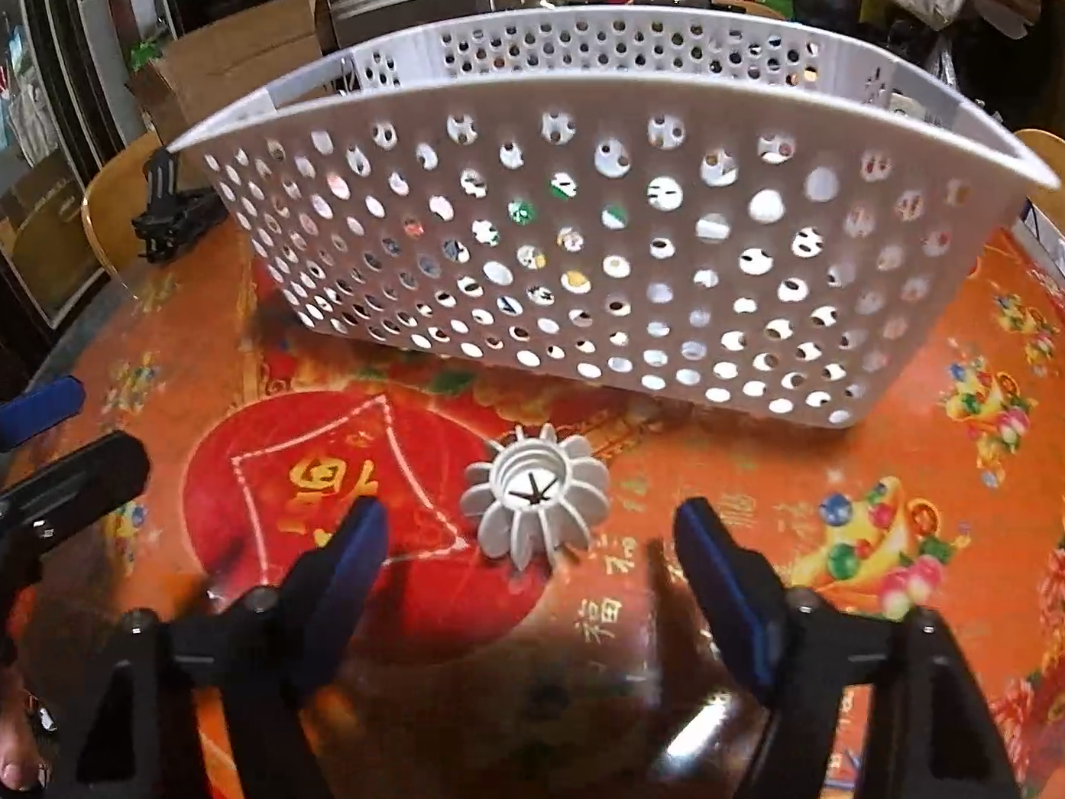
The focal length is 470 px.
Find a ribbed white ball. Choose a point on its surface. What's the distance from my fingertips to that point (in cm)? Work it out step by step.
Where the fingertips would meet: at (534, 507), depth ≈ 12.9 cm
Ribbed white ball: at (535, 496), depth ≈ 12.2 cm
Ahead = object depth − fingertip depth = 12.2 − 12.9 = -0.7 cm
Right of the fingertips ≈ 0.0 cm
Down from the fingertips ≈ -0.5 cm
Straight-line distance = √(ahead² + right² + down²) = √((-0.7)² + 0.0² + (-0.5)²) = 0.9 cm
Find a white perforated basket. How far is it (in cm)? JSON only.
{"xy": [613, 249], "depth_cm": 11.3}
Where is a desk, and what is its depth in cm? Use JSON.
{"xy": [918, 463], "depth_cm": 13.9}
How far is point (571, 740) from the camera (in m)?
0.10
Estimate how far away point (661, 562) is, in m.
0.14
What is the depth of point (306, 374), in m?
0.21
